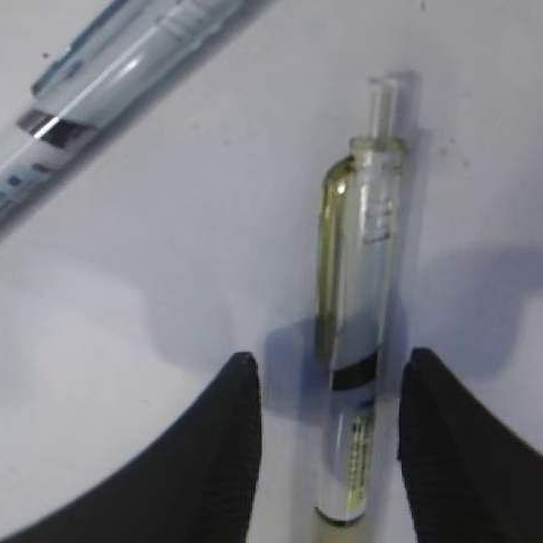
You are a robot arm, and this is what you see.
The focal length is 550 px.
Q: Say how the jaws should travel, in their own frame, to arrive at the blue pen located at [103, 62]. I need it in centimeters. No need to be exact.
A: The fingertips will meet the blue pen located at [103, 62] after a gripper-frame move of 4 centimeters left, 6 centimeters up and 1 centimeter forward.
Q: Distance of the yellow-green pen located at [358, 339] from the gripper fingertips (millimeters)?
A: The yellow-green pen located at [358, 339] is located 13 millimeters from the end effector's fingertips.
